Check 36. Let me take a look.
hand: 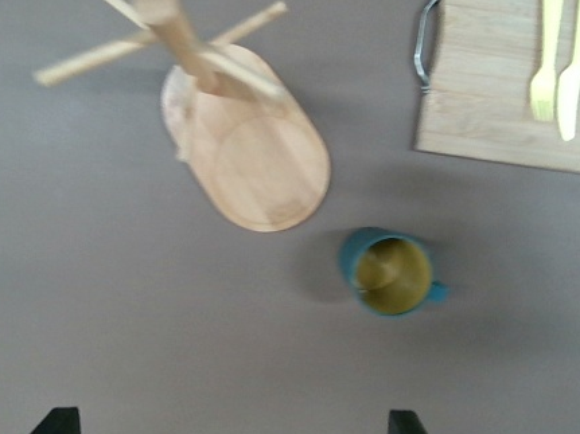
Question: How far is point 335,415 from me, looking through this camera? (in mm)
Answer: The depth of point 335,415 is 625 millimetres.

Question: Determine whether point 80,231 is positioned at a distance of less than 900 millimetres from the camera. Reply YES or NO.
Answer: YES

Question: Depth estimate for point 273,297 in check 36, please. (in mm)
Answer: Point 273,297 in check 36 sits 607 millimetres from the camera.

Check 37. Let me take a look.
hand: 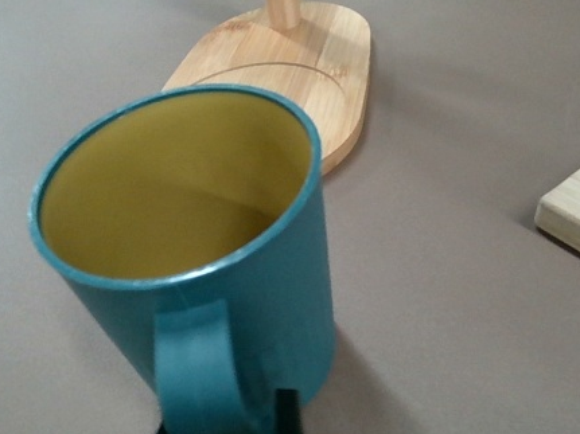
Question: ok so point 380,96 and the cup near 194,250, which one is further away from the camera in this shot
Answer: From the camera's viewpoint, the farther of point 380,96 and the cup near 194,250 is point 380,96.

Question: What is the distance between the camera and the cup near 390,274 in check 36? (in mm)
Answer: From the look of it, the cup near 390,274 in check 36 is 601 millimetres from the camera.

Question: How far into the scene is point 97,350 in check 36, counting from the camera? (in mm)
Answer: In camera coordinates, point 97,350 in check 36 has a depth of 601 millimetres.

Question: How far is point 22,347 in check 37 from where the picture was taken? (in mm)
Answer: Along the camera's viewing axis, point 22,347 in check 37 is 228 millimetres out.

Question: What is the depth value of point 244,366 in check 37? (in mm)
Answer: Point 244,366 in check 37 appears at a camera distance of 138 millimetres.

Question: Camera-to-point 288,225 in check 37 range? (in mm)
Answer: Point 288,225 in check 37 sits 122 millimetres from the camera.

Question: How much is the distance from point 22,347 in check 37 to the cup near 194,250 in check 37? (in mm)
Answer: The Euclidean distance from point 22,347 in check 37 to the cup near 194,250 in check 37 measures 100 millimetres.

